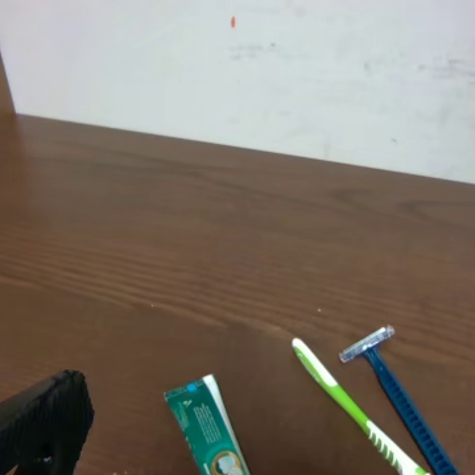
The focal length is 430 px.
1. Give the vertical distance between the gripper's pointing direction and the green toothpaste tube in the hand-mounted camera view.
I'd say 135 mm down.
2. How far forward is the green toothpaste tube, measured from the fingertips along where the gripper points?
Still 121 mm.
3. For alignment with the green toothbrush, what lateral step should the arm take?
65 mm right or so.
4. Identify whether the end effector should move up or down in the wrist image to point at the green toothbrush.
Down in the wrist-cam view.
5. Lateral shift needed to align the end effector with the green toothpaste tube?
53 mm left to line up with the green toothpaste tube.
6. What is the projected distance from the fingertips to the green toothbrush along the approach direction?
The green toothbrush: 94 mm.
